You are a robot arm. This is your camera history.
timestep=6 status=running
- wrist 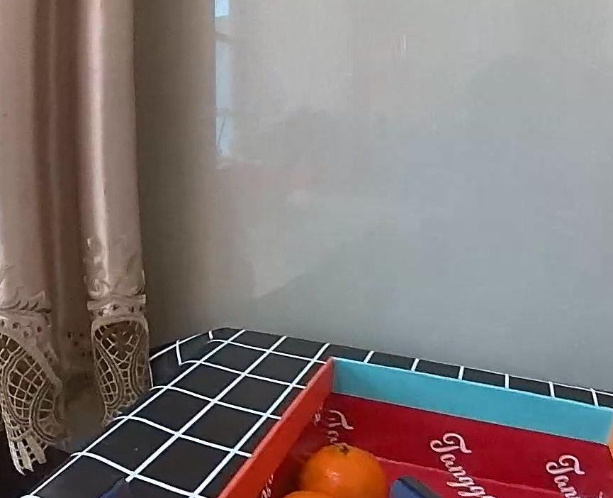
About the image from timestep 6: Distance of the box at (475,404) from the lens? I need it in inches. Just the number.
10.3

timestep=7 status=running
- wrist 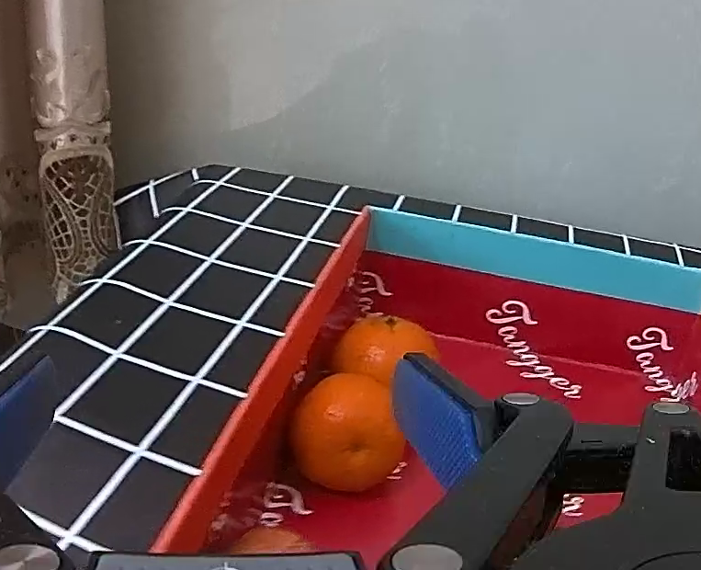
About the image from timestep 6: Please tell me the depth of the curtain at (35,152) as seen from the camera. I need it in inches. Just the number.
16.5

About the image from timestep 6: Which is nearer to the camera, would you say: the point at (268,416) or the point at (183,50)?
point at (268,416)

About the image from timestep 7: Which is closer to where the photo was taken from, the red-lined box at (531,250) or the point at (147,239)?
red-lined box at (531,250)

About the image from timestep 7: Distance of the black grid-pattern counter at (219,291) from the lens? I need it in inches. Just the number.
13.1

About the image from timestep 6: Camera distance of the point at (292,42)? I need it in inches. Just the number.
18.1

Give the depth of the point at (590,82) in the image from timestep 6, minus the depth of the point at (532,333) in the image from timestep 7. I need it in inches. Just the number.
3.1

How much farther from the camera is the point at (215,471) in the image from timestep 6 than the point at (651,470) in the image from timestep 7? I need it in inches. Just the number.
7.0

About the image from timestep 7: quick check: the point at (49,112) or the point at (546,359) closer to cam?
point at (546,359)

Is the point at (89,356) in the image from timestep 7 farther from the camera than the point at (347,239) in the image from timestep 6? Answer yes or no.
no

